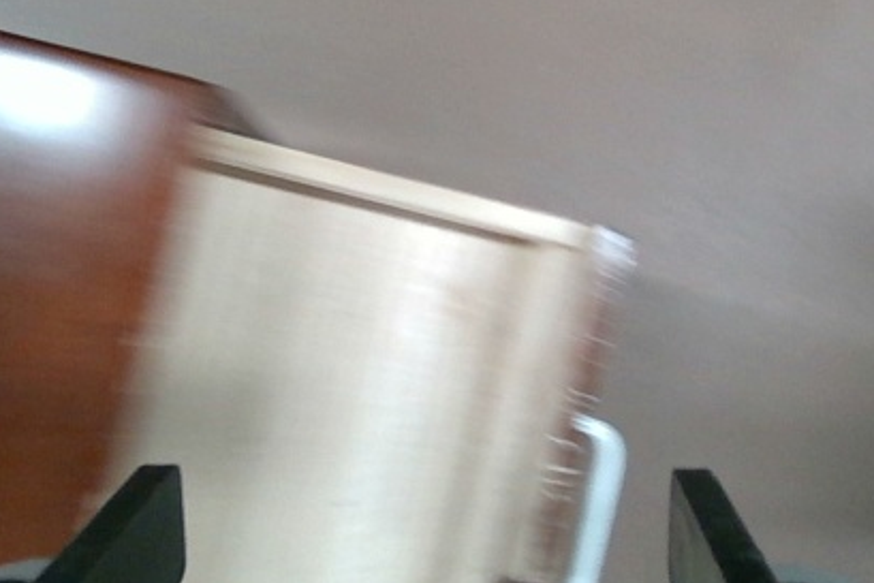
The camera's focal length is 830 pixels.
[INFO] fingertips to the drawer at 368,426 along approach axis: 19.1 cm
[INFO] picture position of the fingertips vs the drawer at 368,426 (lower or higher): lower
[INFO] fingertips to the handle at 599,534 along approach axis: 32.5 cm
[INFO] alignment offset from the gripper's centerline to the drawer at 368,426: left 3.8 cm / down 5.2 cm
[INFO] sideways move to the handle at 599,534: right 8.3 cm
